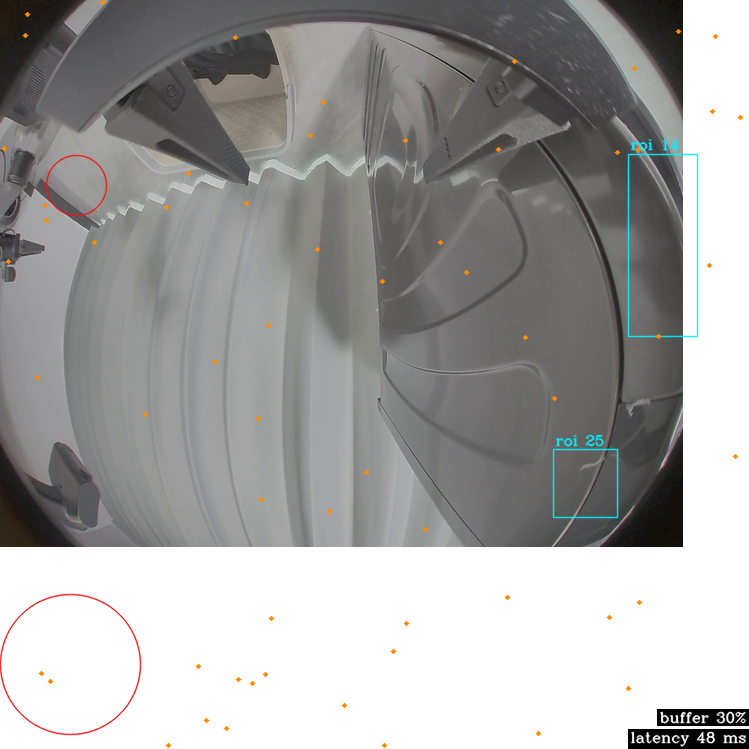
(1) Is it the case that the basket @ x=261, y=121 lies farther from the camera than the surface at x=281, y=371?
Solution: No.
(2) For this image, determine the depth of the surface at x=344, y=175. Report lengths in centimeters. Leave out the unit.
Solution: 74.1
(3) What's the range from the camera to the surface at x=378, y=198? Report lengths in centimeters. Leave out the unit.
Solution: 34.1
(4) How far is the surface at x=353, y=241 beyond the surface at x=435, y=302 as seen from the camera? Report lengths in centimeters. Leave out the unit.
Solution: 50.1
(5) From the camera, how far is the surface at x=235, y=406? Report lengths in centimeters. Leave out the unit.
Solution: 41.4
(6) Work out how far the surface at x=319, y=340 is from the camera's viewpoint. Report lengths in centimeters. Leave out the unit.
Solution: 48.1
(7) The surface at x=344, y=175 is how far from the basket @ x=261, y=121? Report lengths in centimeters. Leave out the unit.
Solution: 43.5
